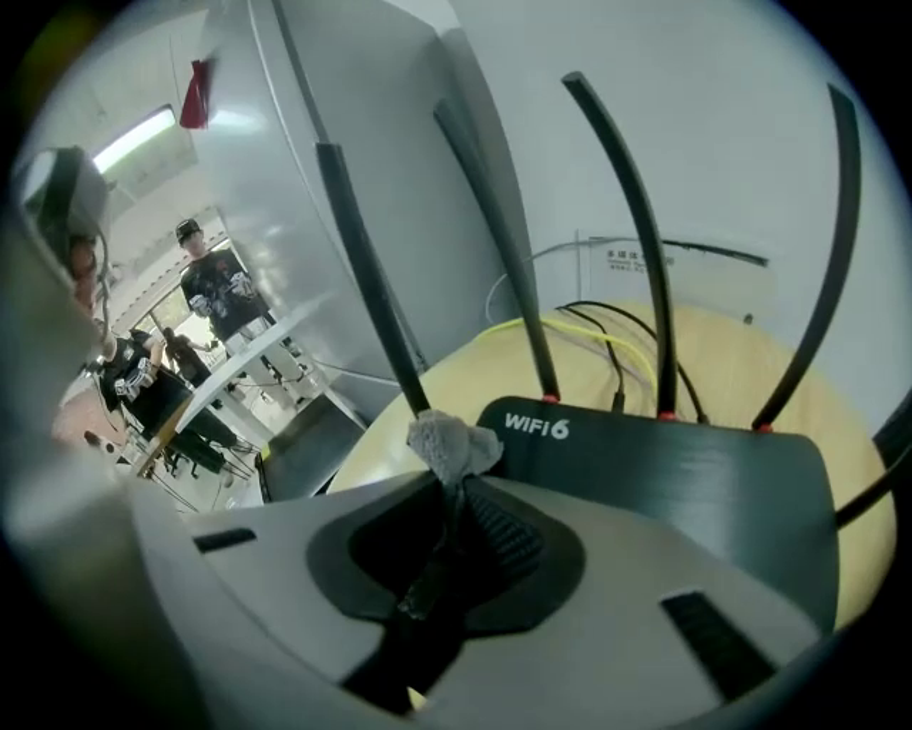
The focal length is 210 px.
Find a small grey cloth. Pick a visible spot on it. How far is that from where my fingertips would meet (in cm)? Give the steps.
Where the fingertips would meet: pixel (442, 464), depth ~ 10.7 cm
Small grey cloth: pixel (458, 449), depth ~ 10.1 cm
Ahead = object depth - fingertip depth = 10.1 - 10.7 = -0.6 cm
Right of the fingertips ~ 0.8 cm
Down from the fingertips ~ -1.1 cm
Straight-line distance = sqrt(ahead**2 + right**2 + down**2) = sqrt((-0.6)**2 + 0.8**2 + (-1.1)**2) = 1.5 cm
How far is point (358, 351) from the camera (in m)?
0.350
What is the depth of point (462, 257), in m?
0.422
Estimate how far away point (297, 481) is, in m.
0.496
